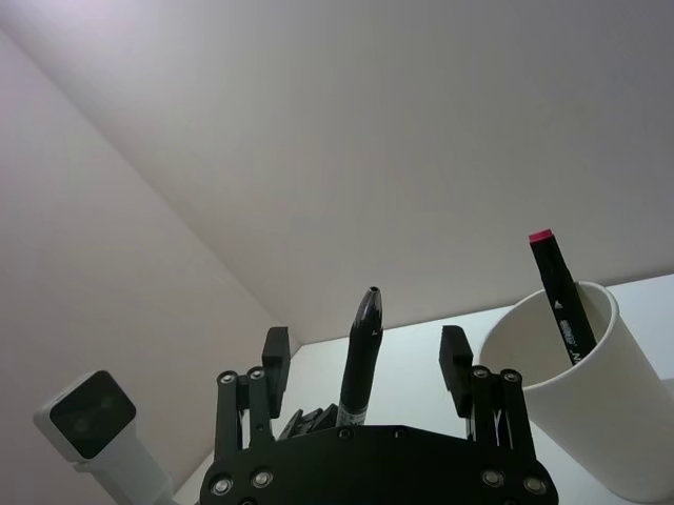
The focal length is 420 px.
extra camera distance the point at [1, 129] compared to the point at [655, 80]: 51 cm
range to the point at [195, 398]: 88 cm
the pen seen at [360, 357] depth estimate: 15 cm
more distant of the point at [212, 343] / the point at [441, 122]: the point at [212, 343]
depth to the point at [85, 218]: 85 cm
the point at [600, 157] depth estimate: 34 cm
